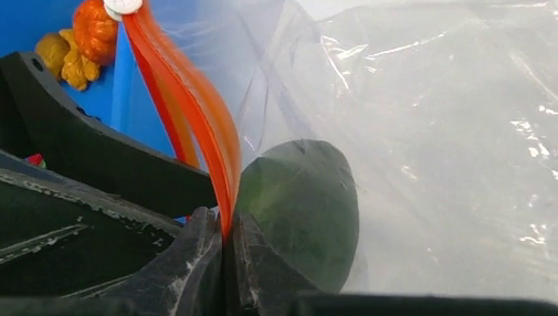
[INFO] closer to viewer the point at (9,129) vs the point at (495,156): The point at (9,129).
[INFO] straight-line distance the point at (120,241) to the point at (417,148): 0.269 m.
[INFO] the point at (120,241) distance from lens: 0.143 m.
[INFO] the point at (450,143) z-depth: 0.355 m.
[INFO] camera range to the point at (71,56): 0.571 m.
